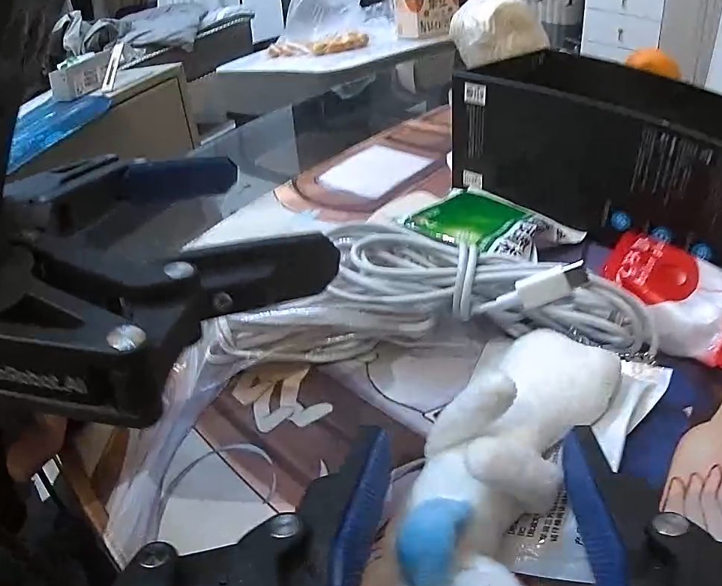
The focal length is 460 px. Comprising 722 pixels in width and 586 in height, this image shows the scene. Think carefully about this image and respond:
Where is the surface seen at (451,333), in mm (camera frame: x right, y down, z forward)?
(36, 16, 178)

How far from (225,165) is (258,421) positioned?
12.0 centimetres

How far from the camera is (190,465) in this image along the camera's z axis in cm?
15.1

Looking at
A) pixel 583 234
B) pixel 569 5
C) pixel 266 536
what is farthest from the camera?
pixel 569 5

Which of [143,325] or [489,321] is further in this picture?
[489,321]

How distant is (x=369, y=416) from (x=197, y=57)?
6.186 ft

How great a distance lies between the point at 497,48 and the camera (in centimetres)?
47.1

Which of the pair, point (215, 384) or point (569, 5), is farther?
point (569, 5)

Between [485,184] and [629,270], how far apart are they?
10.6 centimetres

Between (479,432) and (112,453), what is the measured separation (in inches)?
5.65

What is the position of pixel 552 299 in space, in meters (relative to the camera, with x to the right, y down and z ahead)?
(0.059, 0.002, 0.134)

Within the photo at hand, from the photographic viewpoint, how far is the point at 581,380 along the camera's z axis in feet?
0.367

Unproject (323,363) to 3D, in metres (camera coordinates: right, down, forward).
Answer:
(-0.015, 0.027, 0.178)

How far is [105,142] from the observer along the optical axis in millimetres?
587

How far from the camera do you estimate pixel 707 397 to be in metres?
0.133

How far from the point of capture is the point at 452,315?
0.159m

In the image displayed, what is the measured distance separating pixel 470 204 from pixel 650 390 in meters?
0.127

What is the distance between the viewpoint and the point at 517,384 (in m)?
0.116

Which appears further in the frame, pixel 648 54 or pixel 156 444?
pixel 648 54

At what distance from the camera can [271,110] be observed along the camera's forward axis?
1.157 meters

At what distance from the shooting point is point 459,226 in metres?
0.193

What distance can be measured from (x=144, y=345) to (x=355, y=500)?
0.165 ft

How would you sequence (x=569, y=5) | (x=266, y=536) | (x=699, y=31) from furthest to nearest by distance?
1. (x=569, y=5)
2. (x=699, y=31)
3. (x=266, y=536)
